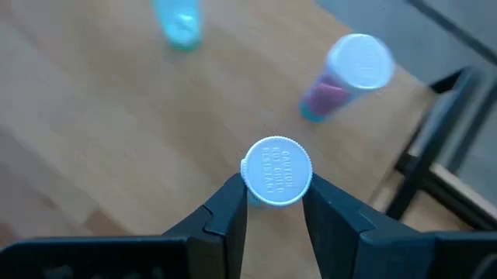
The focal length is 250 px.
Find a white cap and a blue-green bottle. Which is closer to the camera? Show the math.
White cap: at (276, 170), depth ≈ 9.8 cm
Blue-green bottle: at (178, 22), depth ≈ 14.2 cm
Compare the depths: 9.8 < 14.2
Closer: white cap
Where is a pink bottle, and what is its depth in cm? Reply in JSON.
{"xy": [346, 77], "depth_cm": 10.6}
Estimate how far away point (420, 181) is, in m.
0.131
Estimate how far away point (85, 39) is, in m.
0.164
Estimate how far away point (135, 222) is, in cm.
14.3
